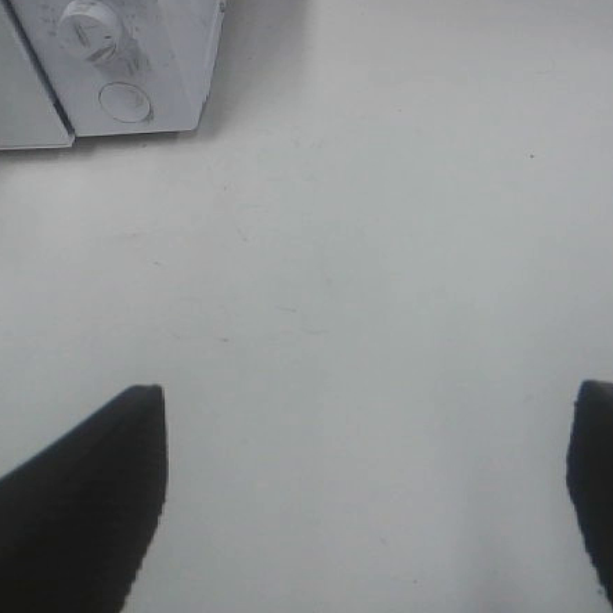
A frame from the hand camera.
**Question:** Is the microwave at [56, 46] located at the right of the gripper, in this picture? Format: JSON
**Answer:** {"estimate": false}

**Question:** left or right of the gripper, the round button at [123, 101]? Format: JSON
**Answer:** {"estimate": "left"}

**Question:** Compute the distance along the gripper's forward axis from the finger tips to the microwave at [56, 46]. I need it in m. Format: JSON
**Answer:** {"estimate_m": 0.388}

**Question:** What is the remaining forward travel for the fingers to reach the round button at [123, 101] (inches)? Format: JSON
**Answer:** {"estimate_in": 16.1}

